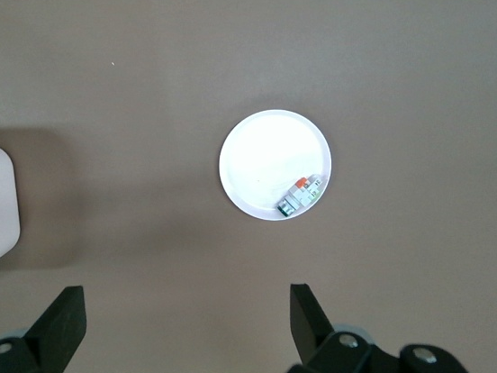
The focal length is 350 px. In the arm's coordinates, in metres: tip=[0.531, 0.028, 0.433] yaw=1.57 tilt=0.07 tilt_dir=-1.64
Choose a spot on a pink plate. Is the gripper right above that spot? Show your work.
Pink plate: pixel (263, 153)
Spot straight below the gripper: (220, 172)
Offset right in the picture ≈ 0.072 m
Offset up in the picture ≈ 0.029 m
Picture right, in the arm's axes = (cos(yaw), sin(yaw)) = (cos(1.57), sin(1.57)) = (0.001, 1.000)
Picture up, in the arm's axes = (-sin(yaw), cos(yaw)) = (-1.000, 0.001)
Move = offset right × picture right + offset up × picture up = 0.072 × (0.001, 1.000) + 0.029 × (-1.000, 0.001) = (-0.029, 0.072) m
New position = tip + move = (0.531, 0.028) + (-0.029, 0.072) = (0.502, 0.100) m
Distance to move = √((-0.029)² + 0.072²) = 0.078 m
Lined up (within 0.02 m)? 0.078 ≥ 0.02, so no
